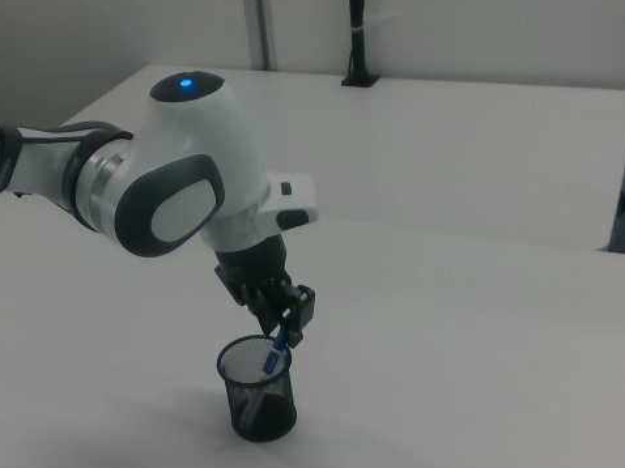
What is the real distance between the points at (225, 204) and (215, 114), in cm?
9.6
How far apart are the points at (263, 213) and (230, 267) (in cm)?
8.3
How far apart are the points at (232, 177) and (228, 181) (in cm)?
0.5
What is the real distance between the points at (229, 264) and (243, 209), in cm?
8.3
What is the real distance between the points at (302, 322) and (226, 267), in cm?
11.5
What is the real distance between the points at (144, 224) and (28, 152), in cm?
13.6
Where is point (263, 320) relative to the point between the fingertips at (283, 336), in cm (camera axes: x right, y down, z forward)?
-2.4, -1.9, -0.3
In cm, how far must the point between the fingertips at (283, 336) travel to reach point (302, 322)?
7.2
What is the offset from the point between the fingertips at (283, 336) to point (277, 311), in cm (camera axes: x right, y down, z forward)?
-0.9, -3.5, -6.7
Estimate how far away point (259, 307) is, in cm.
94.3
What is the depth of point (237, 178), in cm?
76.0
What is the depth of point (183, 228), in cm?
72.3
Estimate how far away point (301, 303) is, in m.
0.852
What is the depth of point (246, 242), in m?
0.804
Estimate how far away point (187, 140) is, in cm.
71.3
